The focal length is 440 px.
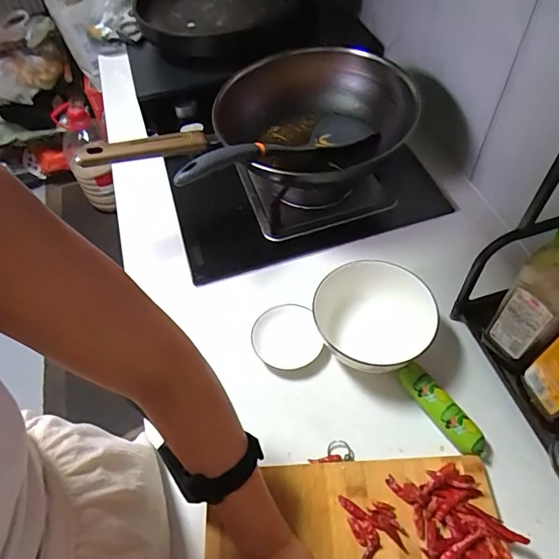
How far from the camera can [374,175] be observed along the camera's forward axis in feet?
2.44

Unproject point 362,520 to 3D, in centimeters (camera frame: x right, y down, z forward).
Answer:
(8.7, 25.3, 46.5)

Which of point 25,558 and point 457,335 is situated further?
point 457,335

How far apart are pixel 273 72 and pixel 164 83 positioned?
0.809 feet

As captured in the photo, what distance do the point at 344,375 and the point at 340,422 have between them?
0.06 m

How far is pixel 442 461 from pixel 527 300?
19.8cm

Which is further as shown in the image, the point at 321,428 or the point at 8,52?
the point at 8,52

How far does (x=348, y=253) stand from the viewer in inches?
28.10

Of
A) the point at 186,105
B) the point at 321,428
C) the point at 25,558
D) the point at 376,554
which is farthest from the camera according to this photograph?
the point at 186,105

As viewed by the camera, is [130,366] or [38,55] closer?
[130,366]

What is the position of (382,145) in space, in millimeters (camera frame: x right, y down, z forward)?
(164, -214, 704)

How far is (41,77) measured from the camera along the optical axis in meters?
1.51

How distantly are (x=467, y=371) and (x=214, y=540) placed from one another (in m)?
0.38

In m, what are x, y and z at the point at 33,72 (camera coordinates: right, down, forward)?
(-0.829, -0.698, 1.488)

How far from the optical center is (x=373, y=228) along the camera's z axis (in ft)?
2.40

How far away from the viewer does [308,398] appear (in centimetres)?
57.1

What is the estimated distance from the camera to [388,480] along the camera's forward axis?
19.14 inches

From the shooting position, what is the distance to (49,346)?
0.939 ft

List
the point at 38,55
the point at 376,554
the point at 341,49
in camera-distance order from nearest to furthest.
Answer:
1. the point at 376,554
2. the point at 341,49
3. the point at 38,55

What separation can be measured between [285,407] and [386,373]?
138 millimetres

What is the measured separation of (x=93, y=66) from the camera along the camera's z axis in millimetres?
1475

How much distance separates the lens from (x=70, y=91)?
1.56 meters
